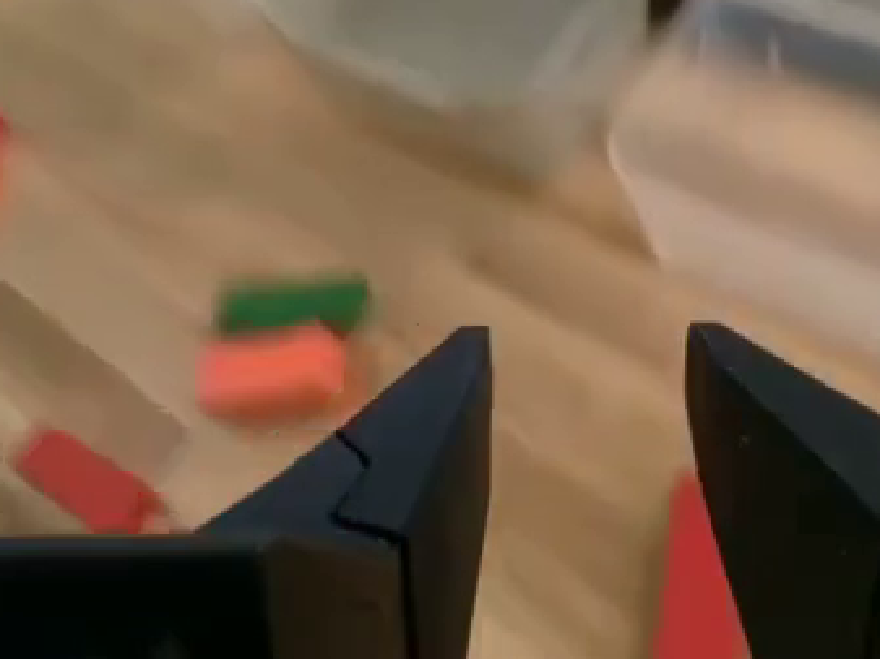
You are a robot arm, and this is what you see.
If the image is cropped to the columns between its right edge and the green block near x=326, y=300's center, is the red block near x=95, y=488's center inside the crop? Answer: No
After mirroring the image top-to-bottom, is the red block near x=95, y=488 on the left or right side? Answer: Left
